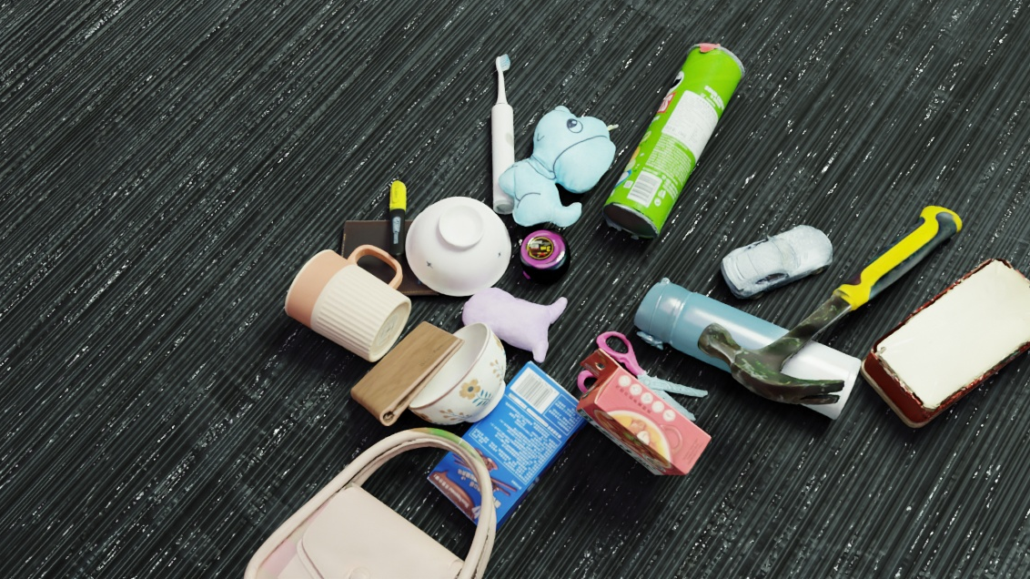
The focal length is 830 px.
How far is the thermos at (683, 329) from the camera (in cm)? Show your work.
Edge pixels: (640, 303), (851, 392)
True span parallel to the image plane: about 23.1 cm
Span in pixels = sqrt((851 - 640)^2 + (392 - 303)^2) = 229 px
Depth = focal length * true span / span in pixels = 830 * 23.1 / 229 = 83.7 cm
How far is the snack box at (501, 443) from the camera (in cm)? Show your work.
Edge pixels: (562, 386), (456, 507)
True span parallel to the image plane: about 16.2 cm
Span in pixels = sqrt((562 - 456)^2 + (507 - 386)^2) = 161 px
Depth = focal length * true span / span in pixels = 830 * 16.2 / 161 = 83.5 cm
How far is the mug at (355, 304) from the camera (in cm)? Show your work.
Edge pixels: (301, 267), (406, 325)
True span parallel to the image plane: about 12.9 cm
Span in pixels = sqrt((406 - 301)^2 + (325 - 267)^2) = 120 px
Depth = focal length * true span / span in pixels = 830 * 12.9 / 120 = 89.2 cm
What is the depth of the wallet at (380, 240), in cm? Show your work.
Edge pixels: (345, 222), (436, 295)
True span parallel to the image plane: about 13.4 cm
Span in pixels = sqrt((436 - 345)^2 + (295 - 222)^2) = 117 px
Depth = focal length * true span / span in pixels = 830 * 13.4 / 117 = 95.1 cm
